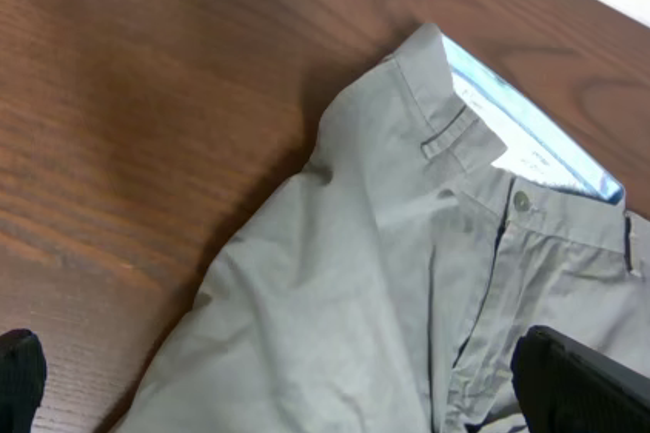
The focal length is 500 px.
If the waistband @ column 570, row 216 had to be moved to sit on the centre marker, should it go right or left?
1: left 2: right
1

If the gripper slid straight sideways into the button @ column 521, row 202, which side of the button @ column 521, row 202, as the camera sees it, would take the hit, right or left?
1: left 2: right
1

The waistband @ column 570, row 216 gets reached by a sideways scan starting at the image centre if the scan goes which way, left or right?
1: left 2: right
2

